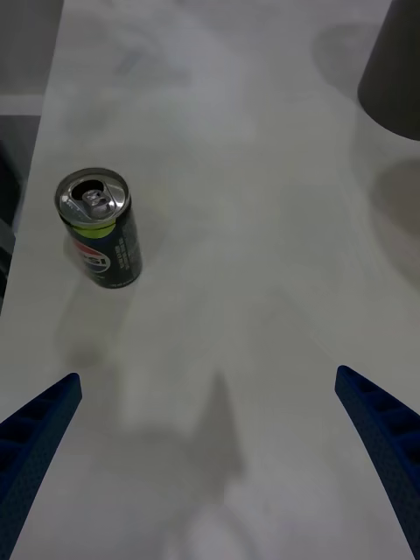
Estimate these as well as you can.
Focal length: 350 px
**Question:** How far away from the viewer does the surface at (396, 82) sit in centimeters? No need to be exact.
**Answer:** approximately 41 cm

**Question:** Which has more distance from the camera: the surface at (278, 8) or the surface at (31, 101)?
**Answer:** the surface at (31, 101)

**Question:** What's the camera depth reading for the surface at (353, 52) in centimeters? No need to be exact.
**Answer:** approximately 53 cm

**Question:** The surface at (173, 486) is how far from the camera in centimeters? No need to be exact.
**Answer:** approximately 25 cm

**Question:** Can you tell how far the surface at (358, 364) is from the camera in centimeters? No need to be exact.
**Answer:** approximately 31 cm

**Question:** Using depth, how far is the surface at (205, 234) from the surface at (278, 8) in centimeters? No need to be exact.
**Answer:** approximately 48 cm

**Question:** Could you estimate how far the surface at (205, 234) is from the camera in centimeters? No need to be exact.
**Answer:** approximately 35 cm

